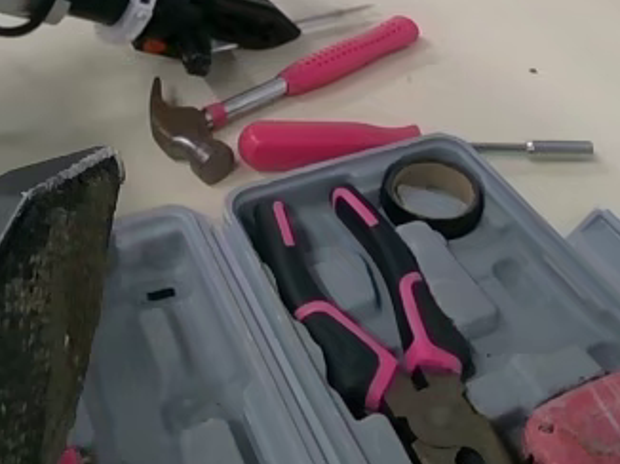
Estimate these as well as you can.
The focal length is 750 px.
the black tape roll breadth	4.4 cm
distance between the black tape roll at pixel x=415, y=174 and the hammer at pixel x=183, y=130	11.4 cm
camera depth of the pink tool handle at pixel x=339, y=59	41.0 cm
